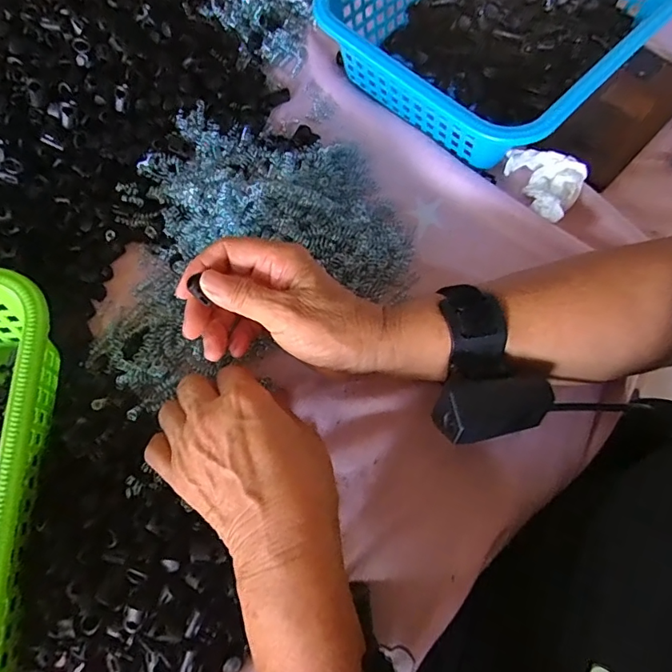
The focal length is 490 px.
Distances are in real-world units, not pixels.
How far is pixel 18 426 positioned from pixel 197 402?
9.6 centimetres

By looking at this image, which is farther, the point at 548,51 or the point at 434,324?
the point at 548,51

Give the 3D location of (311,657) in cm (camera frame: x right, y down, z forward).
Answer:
(-1.1, 13.6, 21.7)

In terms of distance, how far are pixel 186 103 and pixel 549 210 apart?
308 mm

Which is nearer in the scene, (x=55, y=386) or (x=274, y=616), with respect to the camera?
(x=274, y=616)

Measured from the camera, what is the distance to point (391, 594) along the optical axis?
30.8cm

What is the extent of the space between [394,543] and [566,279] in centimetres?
20.0

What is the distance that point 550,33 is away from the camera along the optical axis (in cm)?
42.0

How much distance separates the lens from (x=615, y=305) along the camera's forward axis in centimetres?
30.6

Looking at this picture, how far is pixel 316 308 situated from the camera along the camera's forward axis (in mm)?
284

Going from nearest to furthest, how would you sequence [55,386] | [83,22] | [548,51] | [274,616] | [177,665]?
1. [274,616]
2. [177,665]
3. [55,386]
4. [83,22]
5. [548,51]

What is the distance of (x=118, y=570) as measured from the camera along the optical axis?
286 mm

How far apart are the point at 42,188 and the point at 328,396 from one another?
268mm

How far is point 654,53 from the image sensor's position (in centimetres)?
44.6

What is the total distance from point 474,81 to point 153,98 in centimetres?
27.9

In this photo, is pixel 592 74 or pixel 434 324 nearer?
pixel 434 324

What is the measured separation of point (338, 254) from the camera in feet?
1.216

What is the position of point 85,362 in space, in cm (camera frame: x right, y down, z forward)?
(-18.6, 1.9, 35.3)

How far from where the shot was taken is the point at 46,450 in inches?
12.38

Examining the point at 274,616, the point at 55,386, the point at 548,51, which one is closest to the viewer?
the point at 274,616

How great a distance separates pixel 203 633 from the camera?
290 millimetres

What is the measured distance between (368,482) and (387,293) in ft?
0.453

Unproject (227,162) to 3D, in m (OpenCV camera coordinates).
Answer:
(-0.091, -0.146, 0.393)
